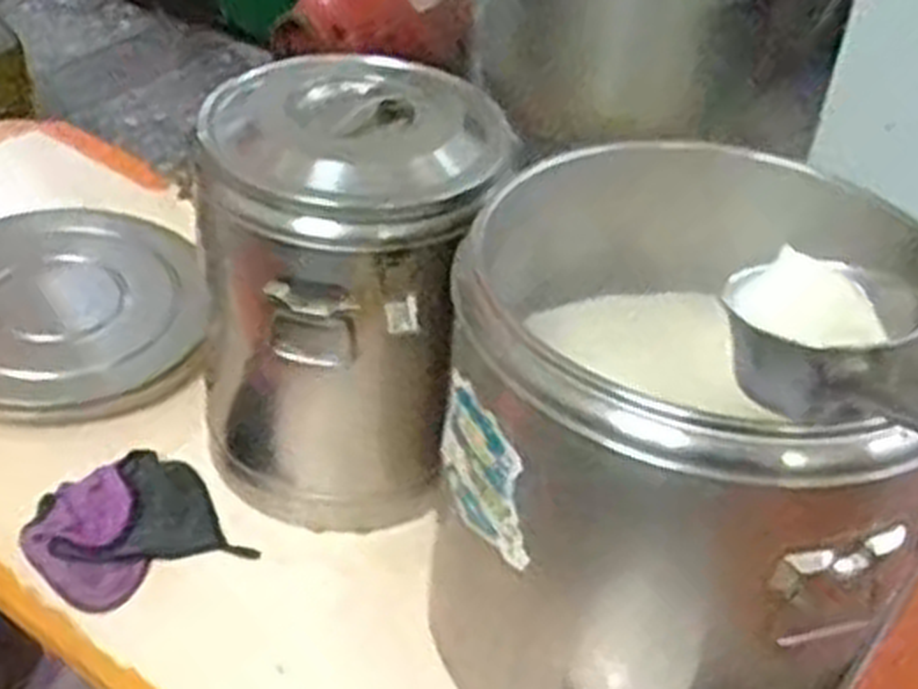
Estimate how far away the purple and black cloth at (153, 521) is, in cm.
114.4
